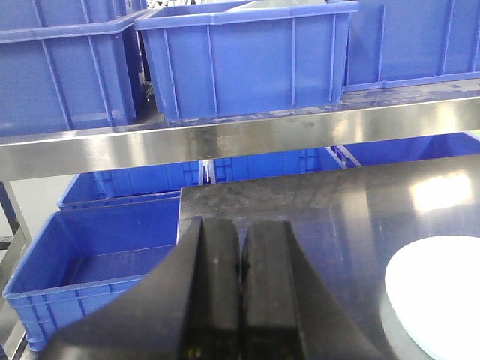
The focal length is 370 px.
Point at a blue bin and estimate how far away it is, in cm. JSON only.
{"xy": [220, 63], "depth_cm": 59.9}
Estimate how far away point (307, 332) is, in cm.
6.8
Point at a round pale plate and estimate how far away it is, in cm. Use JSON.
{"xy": [432, 275], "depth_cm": 38.7}
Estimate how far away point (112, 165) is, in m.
0.587
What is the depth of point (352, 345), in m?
0.065
